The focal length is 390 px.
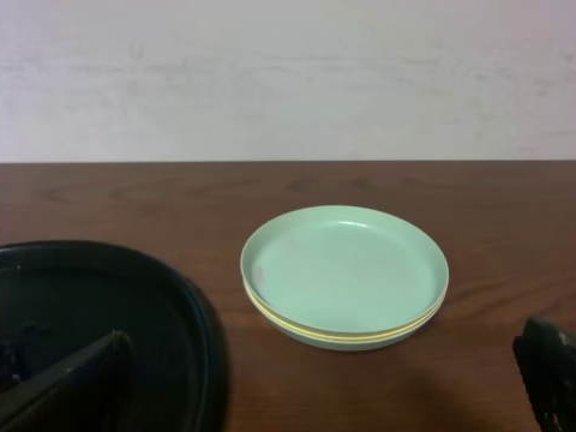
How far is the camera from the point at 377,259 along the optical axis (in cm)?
38.5

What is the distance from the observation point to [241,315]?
1.108 feet

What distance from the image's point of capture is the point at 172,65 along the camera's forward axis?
0.55 metres

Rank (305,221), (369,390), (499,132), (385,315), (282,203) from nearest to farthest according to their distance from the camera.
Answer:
(369,390), (385,315), (305,221), (282,203), (499,132)

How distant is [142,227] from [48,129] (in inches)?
10.65

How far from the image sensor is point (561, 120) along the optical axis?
59.7cm

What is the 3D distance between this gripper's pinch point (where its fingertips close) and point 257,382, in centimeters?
20.6

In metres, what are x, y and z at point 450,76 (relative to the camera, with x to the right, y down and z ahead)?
(0.242, -0.208, 0.561)

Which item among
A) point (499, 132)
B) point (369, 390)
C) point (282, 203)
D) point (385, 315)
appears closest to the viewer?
point (369, 390)

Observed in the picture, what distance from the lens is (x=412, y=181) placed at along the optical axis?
55.9cm

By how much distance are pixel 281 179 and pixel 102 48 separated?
29.6 cm

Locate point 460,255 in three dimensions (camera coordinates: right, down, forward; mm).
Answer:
(183, 41, 402)

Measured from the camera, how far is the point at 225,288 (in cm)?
36.8

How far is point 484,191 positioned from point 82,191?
553 millimetres

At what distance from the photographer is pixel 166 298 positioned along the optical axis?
34.7cm

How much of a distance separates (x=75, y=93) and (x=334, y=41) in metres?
0.37

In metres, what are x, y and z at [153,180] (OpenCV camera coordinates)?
(-0.191, -0.051, 0.569)

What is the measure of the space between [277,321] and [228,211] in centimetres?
21.8

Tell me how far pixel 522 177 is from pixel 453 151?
11.2 cm

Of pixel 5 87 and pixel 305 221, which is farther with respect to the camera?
pixel 5 87

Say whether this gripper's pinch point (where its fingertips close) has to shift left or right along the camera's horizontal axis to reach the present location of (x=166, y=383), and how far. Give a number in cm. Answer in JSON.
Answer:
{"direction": "left", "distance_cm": 9.1}

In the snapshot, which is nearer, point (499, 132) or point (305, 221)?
point (305, 221)

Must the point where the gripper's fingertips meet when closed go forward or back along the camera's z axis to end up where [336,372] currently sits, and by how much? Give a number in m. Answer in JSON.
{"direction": "forward", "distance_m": 0.190}

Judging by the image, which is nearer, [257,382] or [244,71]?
[257,382]

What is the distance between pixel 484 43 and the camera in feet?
1.76

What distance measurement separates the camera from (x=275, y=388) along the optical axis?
275 mm

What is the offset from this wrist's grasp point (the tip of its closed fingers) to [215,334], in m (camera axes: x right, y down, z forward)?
(-0.061, 0.056, 0.207)
